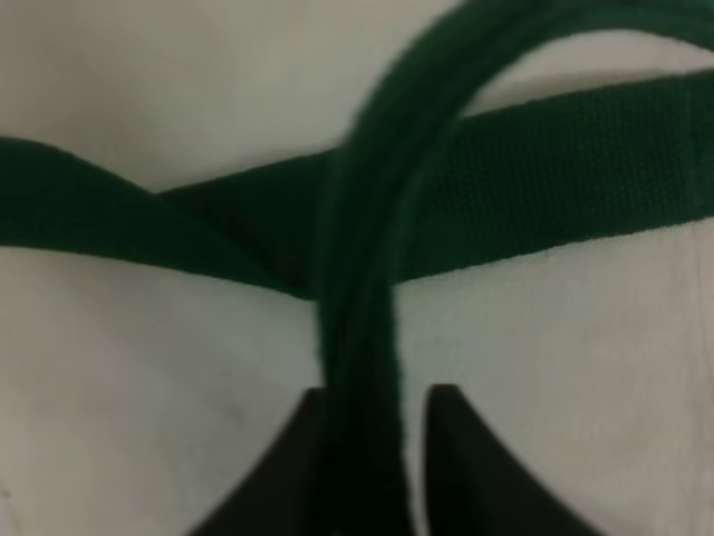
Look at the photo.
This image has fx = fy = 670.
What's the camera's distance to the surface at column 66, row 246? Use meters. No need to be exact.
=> It's roughly 0.20 m from the lens.
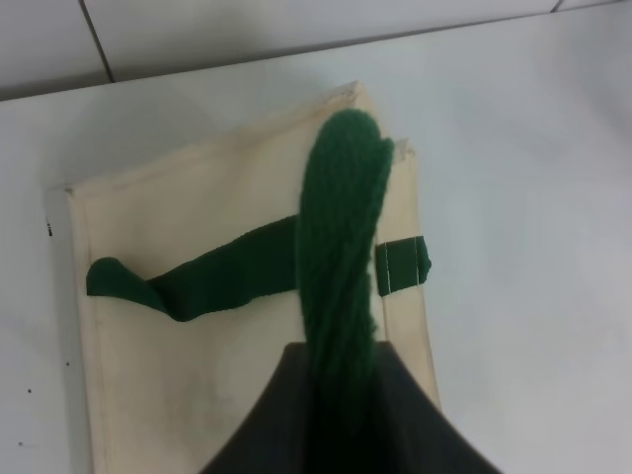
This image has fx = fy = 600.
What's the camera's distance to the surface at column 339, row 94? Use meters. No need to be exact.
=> It's roughly 0.45 m from the lens.
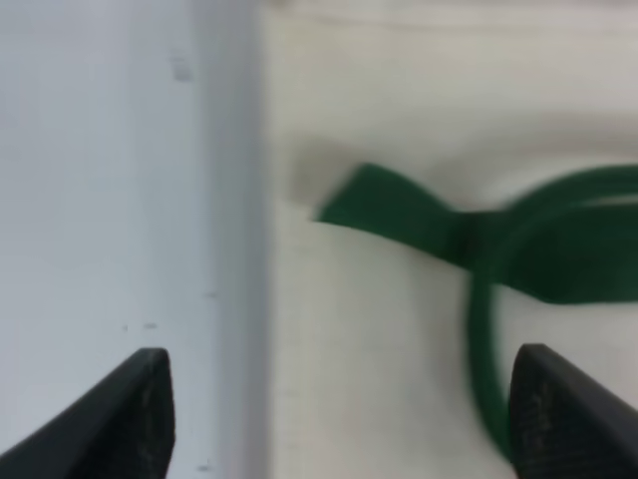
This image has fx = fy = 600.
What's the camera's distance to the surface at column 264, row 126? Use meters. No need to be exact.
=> It's roughly 0.25 m from the lens.
